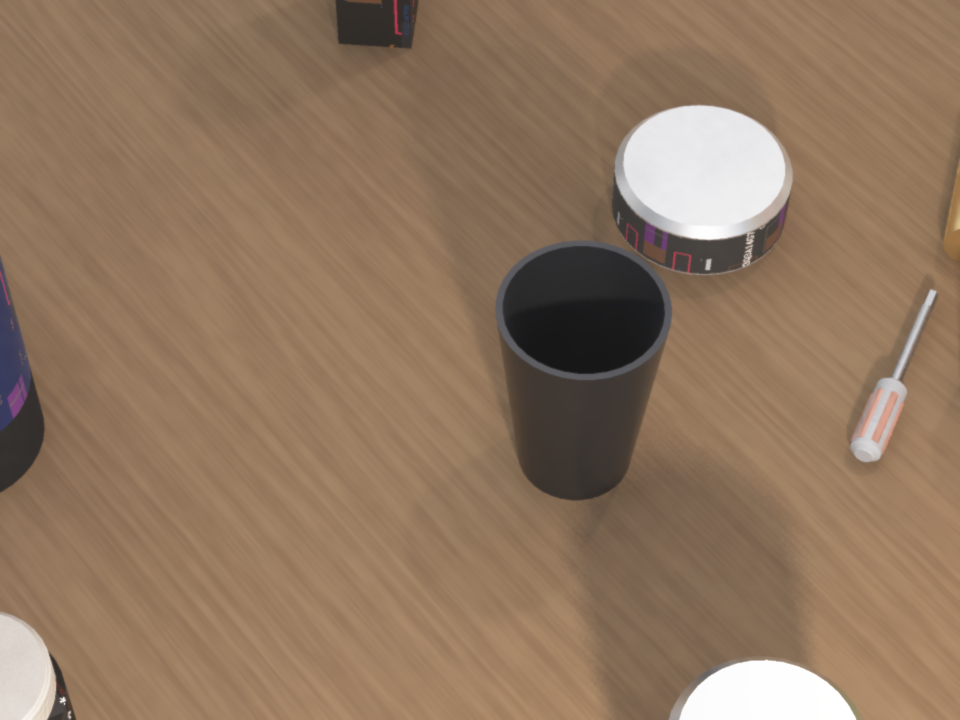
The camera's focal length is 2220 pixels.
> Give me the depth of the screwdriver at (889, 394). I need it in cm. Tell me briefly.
Along the camera's viewing axis, the screwdriver at (889, 394) is 100.2cm out.
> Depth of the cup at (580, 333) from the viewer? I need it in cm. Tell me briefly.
The cup at (580, 333) is at a depth of 97.5cm.
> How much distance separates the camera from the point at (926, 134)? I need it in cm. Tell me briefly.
The z-distance from the camera to the point at (926, 134) is 111.6cm.
